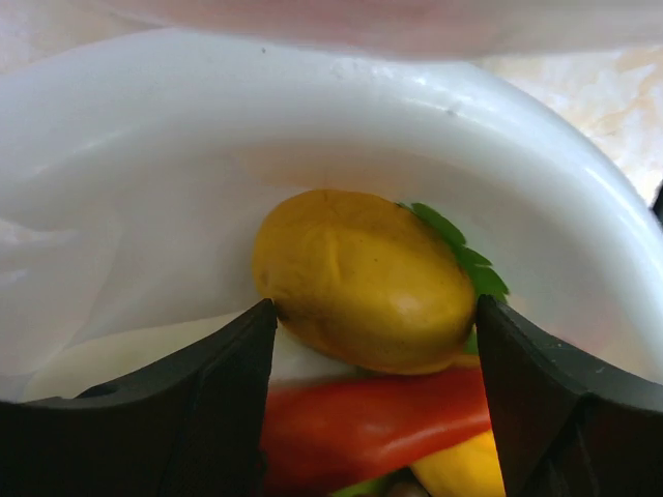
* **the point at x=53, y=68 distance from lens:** 66 mm
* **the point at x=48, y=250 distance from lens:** 81 mm
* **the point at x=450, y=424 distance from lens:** 138 mm
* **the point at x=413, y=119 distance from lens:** 69 mm
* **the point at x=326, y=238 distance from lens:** 126 mm
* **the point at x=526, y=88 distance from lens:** 213 mm
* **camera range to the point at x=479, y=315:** 135 mm
